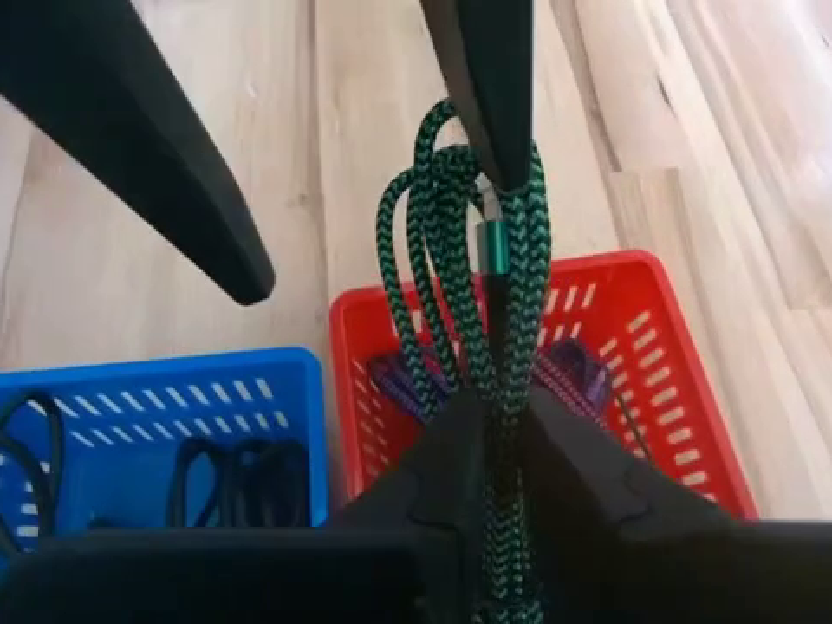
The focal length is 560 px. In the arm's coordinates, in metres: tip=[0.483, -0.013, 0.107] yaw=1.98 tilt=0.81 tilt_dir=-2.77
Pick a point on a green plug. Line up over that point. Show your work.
Green plug: at (491, 260)
Going straight down, the gripper lands at: (503, 411)
Offset right in the picture ≈ -0.005 m
Offset up in the picture ≈ 0.016 m
Picture right, in the arm's axes = (cos(yaw), sin(yaw)) = (cos(1.98), sin(1.98)) = (-0.398, 0.917)
Picture up, in the arm's axes = (-sin(yaw), cos(yaw)) = (-0.917, -0.398)
Move = offset right · picture right + offset up · picture up = -0.005 · (-0.398, 0.917) + 0.016 · (-0.917, -0.398) = (-0.013, -0.011) m
New position = tip + move = (0.483, -0.013) + (-0.013, -0.011) = (0.470, -0.024) m
Distance to move = √((-0.013)² + (-0.011)²) = 0.017 m
Lined up before moving (within 0.02 m)? 0.017 < 0.02, so yes
